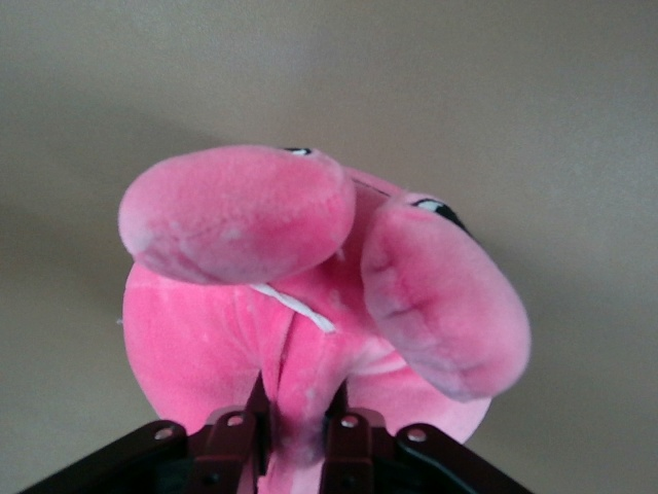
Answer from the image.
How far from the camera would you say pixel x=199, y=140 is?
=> 24 cm
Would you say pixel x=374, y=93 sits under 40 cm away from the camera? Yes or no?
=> Yes
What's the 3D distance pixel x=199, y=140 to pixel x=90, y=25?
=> 8 cm
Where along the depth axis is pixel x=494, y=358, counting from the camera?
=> 11 cm
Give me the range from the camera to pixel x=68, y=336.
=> 28 cm
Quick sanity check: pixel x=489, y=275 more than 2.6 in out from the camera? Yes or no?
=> Yes
